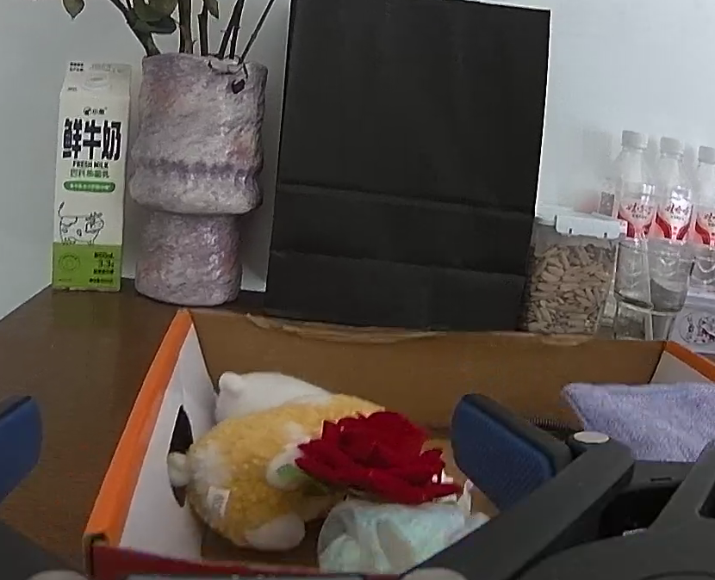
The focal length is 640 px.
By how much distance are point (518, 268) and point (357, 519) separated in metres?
0.452

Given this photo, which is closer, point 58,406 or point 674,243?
point 58,406

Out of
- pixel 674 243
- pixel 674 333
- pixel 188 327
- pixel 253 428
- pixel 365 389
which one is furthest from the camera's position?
pixel 674 243

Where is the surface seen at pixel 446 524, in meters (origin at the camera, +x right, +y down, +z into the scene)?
(0.032, 0.079, 0.207)

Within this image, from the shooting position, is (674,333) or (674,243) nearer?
(674,333)

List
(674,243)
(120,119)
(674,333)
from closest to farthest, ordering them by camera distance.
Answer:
(120,119), (674,333), (674,243)

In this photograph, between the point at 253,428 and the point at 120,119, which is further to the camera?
the point at 120,119

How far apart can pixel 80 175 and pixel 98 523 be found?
49.6 cm

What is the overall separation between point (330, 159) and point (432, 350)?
264 millimetres

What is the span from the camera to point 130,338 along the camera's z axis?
501mm

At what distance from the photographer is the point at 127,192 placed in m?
0.608

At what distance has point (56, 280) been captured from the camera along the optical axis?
0.593 m

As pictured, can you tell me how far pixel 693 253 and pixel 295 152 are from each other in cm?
49.7

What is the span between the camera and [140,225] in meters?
0.620

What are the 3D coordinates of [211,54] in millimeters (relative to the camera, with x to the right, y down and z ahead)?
(-129, -215, 548)

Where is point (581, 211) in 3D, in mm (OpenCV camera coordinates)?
(265, -87, 723)

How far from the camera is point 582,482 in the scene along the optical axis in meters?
0.087

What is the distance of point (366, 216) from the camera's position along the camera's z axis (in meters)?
0.601

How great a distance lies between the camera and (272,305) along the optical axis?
60.6 centimetres

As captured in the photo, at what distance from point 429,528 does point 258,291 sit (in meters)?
0.502

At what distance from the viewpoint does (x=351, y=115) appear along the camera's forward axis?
583 millimetres

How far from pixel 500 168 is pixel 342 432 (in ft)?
1.382

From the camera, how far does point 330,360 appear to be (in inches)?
14.93
